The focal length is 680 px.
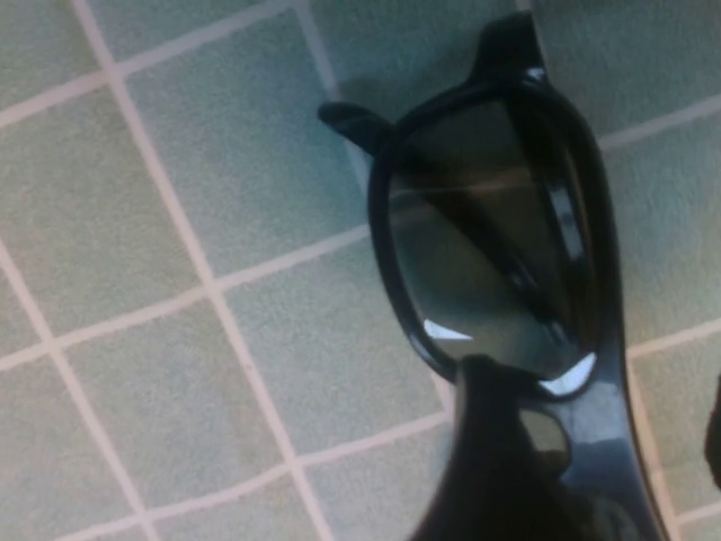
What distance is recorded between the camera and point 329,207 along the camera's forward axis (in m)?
0.146

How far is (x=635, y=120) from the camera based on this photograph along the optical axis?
14.1cm

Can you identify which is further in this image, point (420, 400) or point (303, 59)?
point (420, 400)

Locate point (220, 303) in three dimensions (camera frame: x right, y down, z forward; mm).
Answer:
(-31, 4, 152)

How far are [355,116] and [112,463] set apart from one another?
9.9cm

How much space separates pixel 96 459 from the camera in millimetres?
163

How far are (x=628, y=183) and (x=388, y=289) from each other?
5.5cm

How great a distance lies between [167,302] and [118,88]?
0.150 feet

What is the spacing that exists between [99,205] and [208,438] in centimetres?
5.9

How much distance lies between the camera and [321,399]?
159 millimetres

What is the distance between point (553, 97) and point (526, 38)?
0.49 inches

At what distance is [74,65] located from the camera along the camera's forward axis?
137 millimetres

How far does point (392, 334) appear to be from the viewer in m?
0.154

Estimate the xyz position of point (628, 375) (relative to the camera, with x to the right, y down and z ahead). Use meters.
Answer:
(0.062, 0.021, 0.157)

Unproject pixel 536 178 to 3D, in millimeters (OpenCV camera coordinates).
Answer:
(37, -22, 142)

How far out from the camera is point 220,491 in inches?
6.54

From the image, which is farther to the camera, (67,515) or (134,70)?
(67,515)

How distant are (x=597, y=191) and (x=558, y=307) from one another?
0.026 m

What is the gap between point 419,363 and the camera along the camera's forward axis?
6.16 inches

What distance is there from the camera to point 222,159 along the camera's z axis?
0.143 meters
